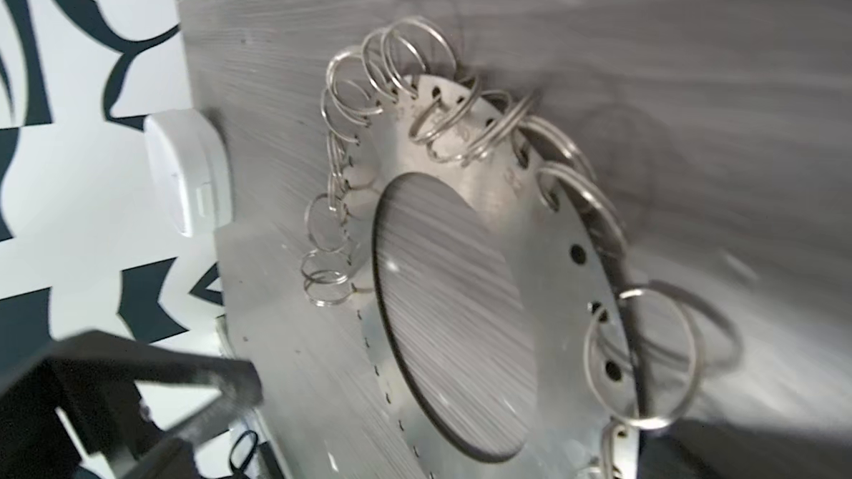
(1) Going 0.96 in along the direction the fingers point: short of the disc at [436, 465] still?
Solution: Yep
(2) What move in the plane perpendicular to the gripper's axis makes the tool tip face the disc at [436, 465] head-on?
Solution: Correction is 0.3 in to the right and 2.9 in down.
